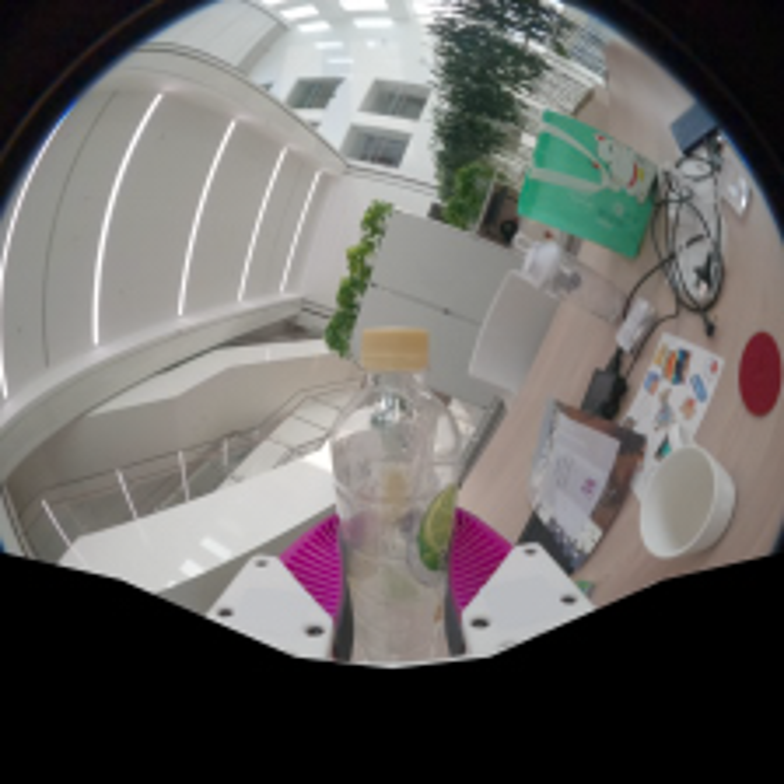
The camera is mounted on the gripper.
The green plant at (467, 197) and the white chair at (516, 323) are 85.7 inches apart.
